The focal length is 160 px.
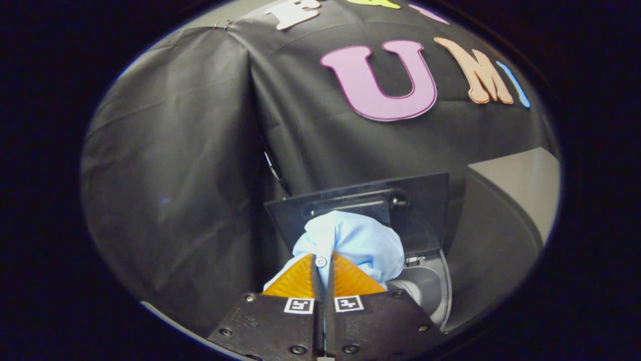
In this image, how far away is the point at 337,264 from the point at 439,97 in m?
0.50

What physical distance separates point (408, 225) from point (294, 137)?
38.6 centimetres

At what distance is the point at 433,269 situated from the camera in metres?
0.24

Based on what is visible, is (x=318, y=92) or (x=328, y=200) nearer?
(x=328, y=200)

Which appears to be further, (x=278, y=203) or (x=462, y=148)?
(x=462, y=148)

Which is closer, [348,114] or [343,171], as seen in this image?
[348,114]

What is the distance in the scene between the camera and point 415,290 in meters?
0.26

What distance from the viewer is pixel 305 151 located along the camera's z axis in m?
0.48

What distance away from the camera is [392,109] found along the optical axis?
373 millimetres

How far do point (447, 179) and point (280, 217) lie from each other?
320 mm

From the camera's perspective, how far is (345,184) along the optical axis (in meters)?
0.54

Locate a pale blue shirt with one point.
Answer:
[355, 243]

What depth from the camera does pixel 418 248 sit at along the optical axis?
0.908 feet

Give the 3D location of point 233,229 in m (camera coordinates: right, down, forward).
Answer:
(-0.196, 0.104, 0.302)

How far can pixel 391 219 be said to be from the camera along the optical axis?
264mm

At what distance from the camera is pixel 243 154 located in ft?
1.17

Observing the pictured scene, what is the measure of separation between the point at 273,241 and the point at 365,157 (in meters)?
0.38

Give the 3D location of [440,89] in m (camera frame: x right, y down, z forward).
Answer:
(0.319, -0.306, 0.282)
